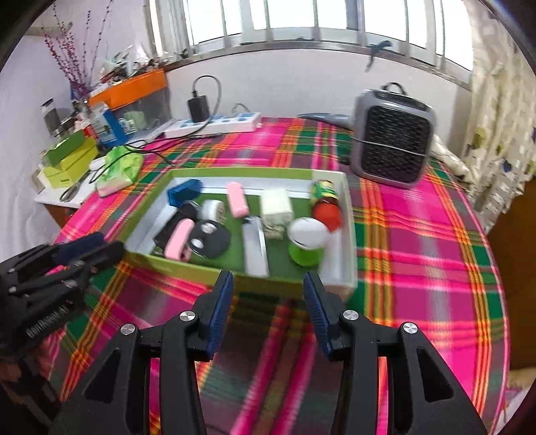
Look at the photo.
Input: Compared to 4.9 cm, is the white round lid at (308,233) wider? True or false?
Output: false
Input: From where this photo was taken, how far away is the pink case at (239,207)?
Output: 22.3 cm or so.
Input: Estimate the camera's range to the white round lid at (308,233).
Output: 17.3 cm from the camera.
